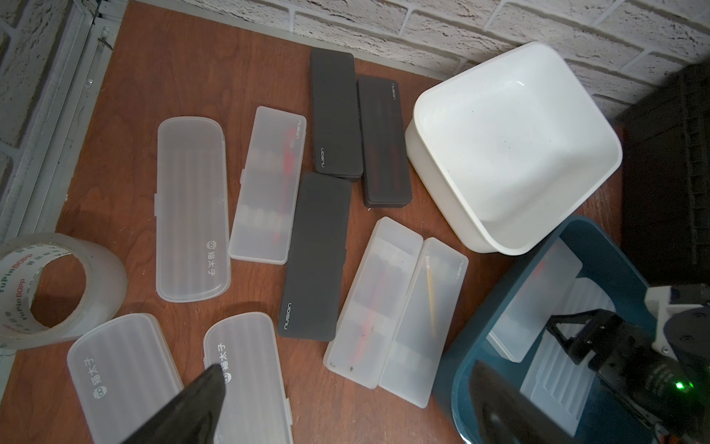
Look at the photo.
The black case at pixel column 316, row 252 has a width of 7.0 cm.
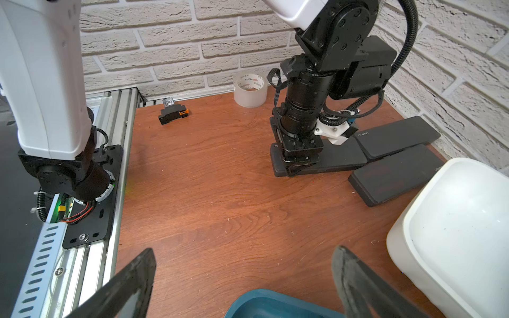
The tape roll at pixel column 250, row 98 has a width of 9.0 cm.
